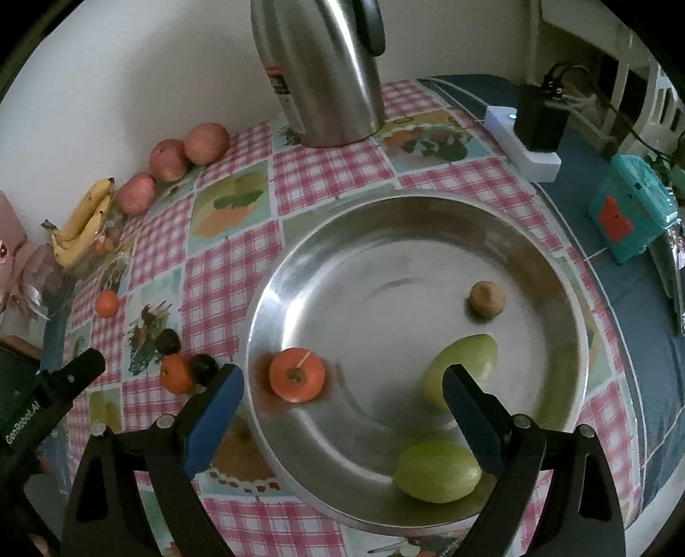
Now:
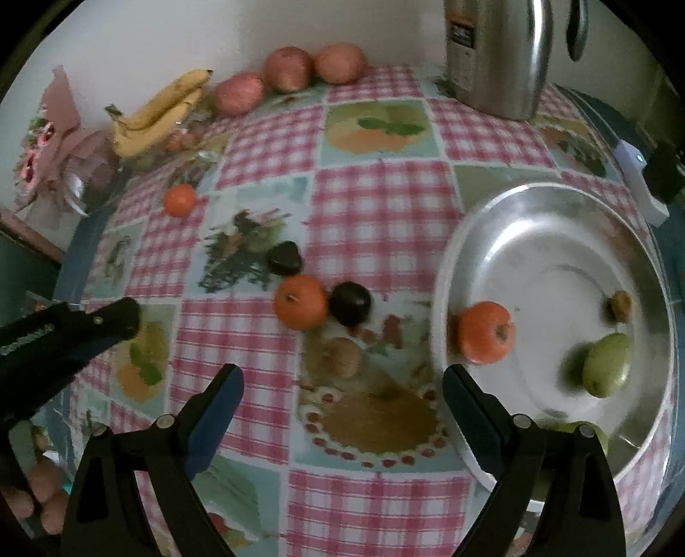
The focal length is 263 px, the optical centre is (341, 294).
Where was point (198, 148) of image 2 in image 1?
[117, 250]
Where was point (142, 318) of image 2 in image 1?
[101, 401]
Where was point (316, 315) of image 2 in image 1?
[183, 383]
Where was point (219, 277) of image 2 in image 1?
[138, 362]
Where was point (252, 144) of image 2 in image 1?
[147, 244]
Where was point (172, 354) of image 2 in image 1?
[123, 424]
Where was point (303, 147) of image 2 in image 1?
[177, 241]
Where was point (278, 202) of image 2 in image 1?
[165, 295]
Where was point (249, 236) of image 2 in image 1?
[150, 327]
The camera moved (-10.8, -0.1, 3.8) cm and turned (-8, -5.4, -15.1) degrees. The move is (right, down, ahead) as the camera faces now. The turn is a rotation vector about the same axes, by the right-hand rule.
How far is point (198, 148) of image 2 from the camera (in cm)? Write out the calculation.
Match in image 1: (117, 250)
Lens distortion: too large to triangulate
Depth ≈ 30.1 cm
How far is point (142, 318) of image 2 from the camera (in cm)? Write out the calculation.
Match in image 1: (101, 401)
Lens distortion: too large to triangulate
Depth ≈ 22.1 cm
